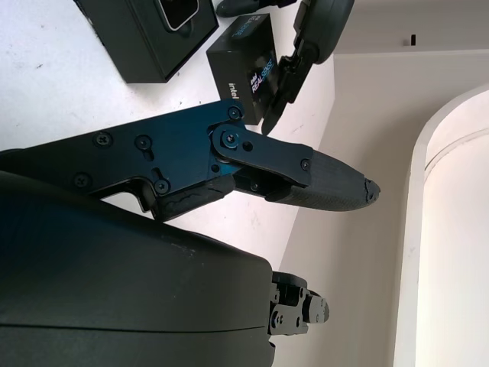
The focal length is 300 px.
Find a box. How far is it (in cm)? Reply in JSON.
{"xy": [241, 56], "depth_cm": 30.2}
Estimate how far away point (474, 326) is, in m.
0.655
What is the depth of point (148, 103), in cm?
25.1
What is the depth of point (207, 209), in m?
0.364
